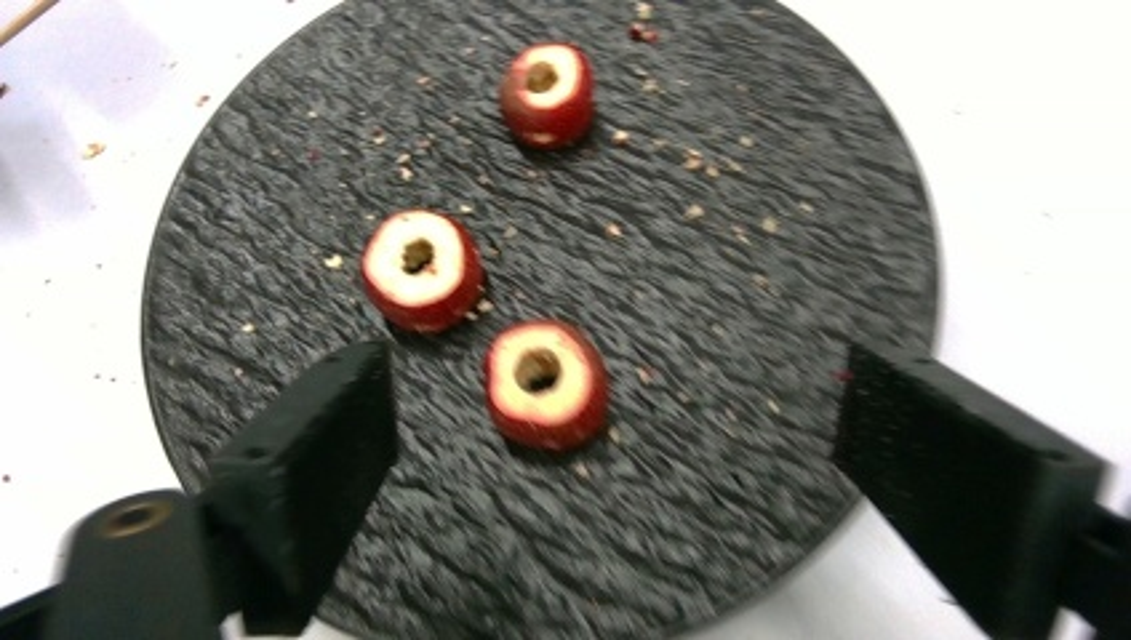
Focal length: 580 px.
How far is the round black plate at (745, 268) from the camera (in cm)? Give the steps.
True size ≈ 20.1 cm
Edges: (145, 320), (934, 320)
Size in pixels = 934 - 145 = 789 px
Distance from the camera = focal length × true size / size in pixels = 580 × 20.1 / 789 = 14.8 cm
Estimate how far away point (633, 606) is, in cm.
12.1
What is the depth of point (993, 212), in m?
0.168
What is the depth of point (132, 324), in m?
0.180
